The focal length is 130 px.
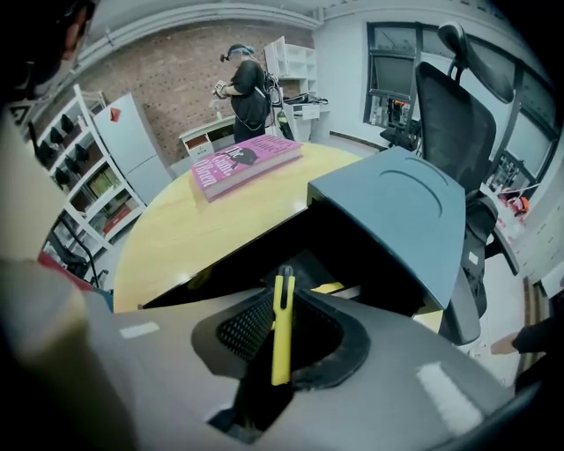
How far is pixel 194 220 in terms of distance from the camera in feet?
0.640

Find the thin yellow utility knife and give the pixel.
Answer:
(280, 327)

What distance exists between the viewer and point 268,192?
219 millimetres

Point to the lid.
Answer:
(397, 212)

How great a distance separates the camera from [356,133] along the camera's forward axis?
7.465 ft

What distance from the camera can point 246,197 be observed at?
0.708ft

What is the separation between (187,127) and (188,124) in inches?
1.72

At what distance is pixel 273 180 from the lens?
0.791ft

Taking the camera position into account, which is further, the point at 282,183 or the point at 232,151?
the point at 232,151

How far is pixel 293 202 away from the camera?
0.643ft

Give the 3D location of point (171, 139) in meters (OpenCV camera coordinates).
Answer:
(-1.748, -1.296, 1.478)

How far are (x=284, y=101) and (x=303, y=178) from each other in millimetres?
2463

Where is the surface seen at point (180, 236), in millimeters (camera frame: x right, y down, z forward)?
(-163, 21, 176)

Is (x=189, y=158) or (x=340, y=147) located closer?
(x=189, y=158)

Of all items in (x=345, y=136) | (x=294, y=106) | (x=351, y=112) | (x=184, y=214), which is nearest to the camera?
(x=184, y=214)

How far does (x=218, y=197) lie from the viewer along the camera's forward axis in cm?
22.5

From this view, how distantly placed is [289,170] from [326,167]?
77 millimetres

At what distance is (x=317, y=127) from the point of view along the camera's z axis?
247.3 cm

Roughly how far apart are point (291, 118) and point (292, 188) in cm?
238.7
